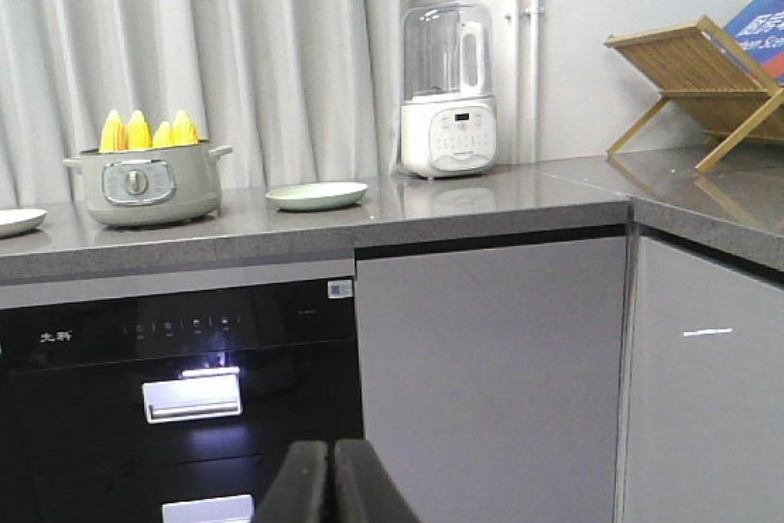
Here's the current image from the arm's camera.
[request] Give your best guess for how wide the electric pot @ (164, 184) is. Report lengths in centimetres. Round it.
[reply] About 13 centimetres.
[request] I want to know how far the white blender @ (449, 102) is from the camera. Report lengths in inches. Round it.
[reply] About 60 inches.
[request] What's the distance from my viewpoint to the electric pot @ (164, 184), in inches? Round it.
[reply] About 48 inches.
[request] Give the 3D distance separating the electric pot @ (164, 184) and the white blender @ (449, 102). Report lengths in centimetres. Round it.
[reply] About 68 centimetres.
